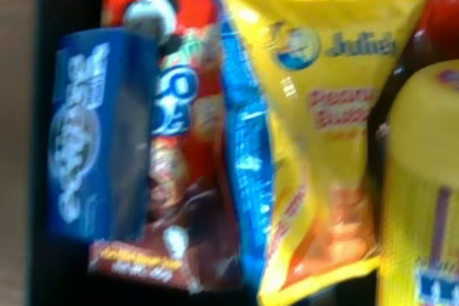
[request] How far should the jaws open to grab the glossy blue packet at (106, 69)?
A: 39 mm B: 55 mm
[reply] A
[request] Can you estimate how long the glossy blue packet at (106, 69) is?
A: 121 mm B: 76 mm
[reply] B
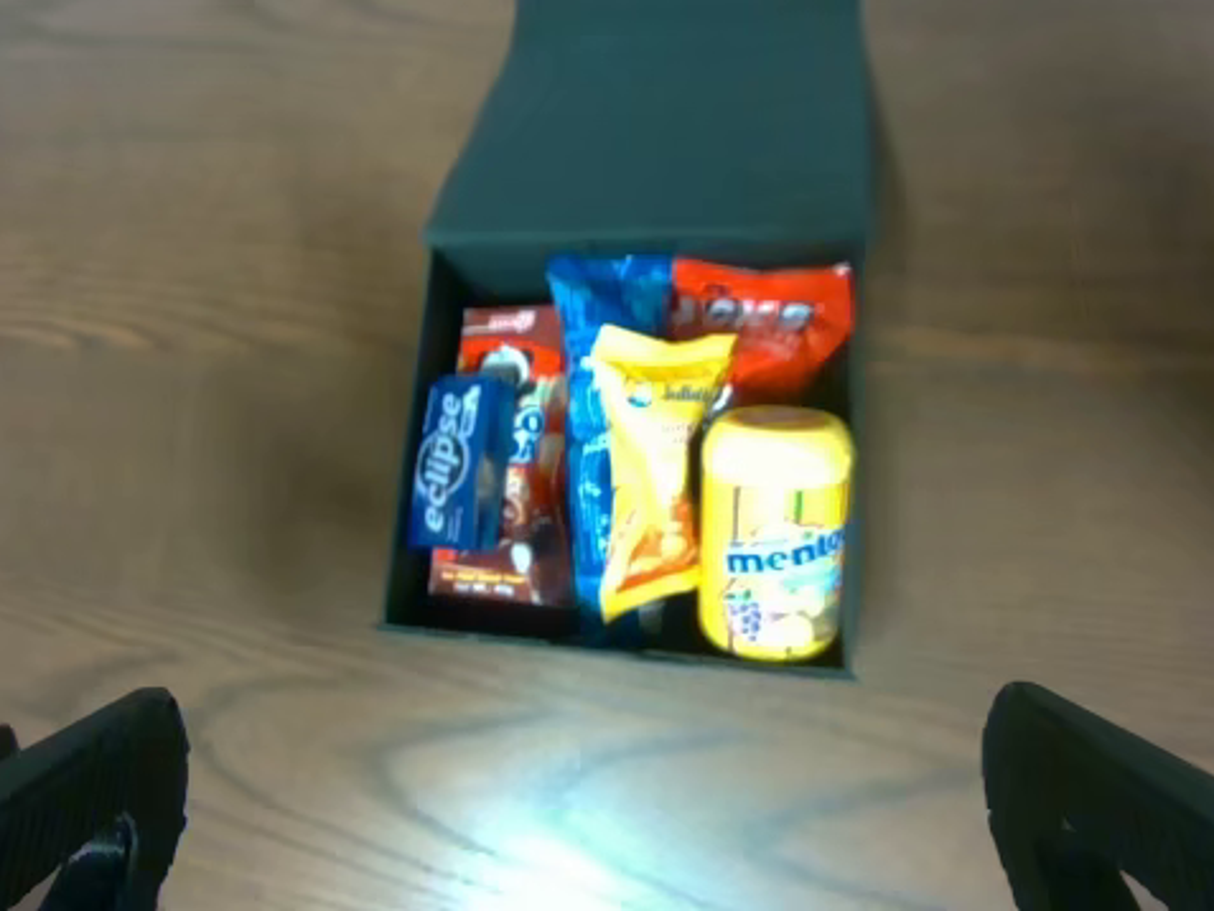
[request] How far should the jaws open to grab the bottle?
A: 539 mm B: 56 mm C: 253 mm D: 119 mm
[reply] B
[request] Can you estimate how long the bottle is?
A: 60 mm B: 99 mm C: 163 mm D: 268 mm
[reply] B
